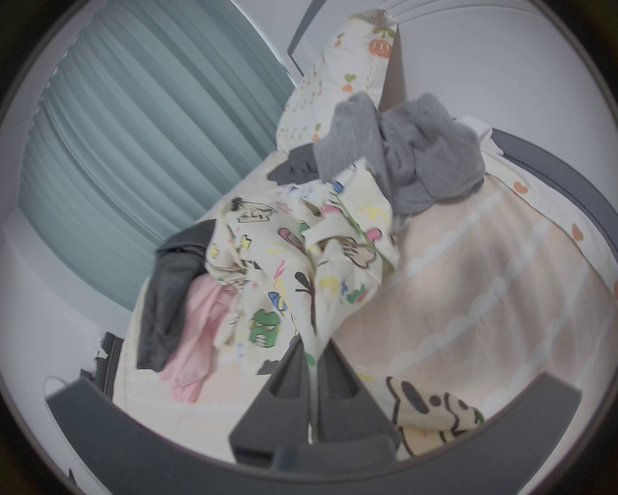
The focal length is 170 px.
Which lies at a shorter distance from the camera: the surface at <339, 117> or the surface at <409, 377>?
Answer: The surface at <409, 377>.
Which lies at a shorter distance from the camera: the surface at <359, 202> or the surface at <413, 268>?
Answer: The surface at <359, 202>.
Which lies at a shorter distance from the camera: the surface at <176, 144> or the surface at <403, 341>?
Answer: The surface at <403, 341>.
